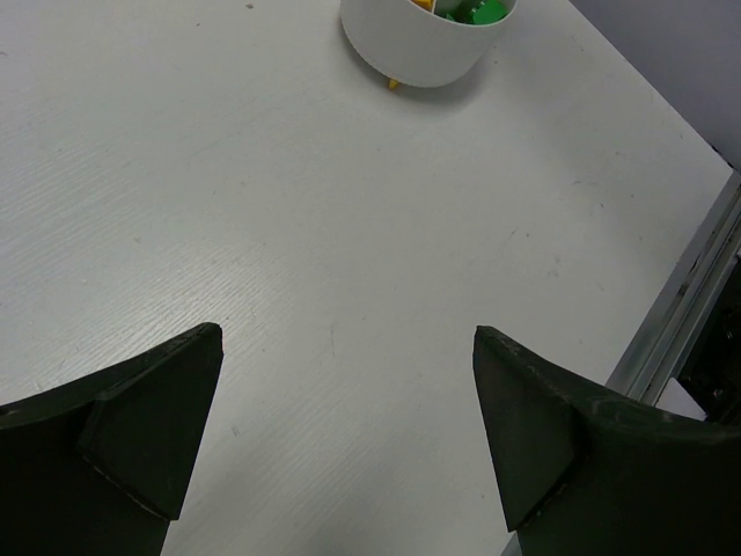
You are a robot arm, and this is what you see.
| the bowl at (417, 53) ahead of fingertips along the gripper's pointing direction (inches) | 13.0 |
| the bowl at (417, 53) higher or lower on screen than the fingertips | higher |
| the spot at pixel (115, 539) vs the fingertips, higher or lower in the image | lower |
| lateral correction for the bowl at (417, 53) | right |
